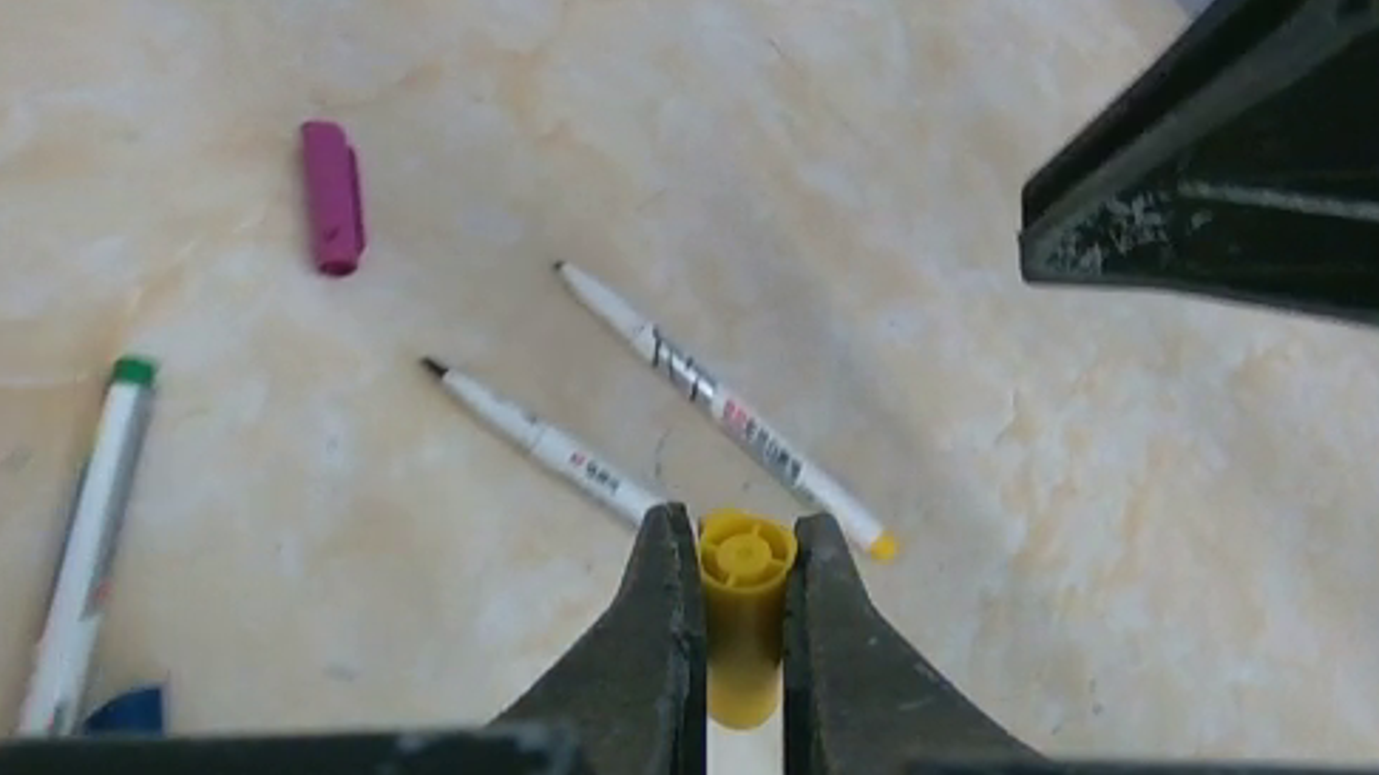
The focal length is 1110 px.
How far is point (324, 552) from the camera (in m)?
0.262
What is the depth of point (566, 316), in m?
0.319
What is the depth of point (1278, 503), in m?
0.445
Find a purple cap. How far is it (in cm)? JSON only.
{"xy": [333, 194], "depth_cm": 28.8}
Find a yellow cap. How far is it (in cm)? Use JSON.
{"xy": [744, 552], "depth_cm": 12.6}
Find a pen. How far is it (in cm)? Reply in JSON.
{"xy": [662, 353], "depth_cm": 32.5}
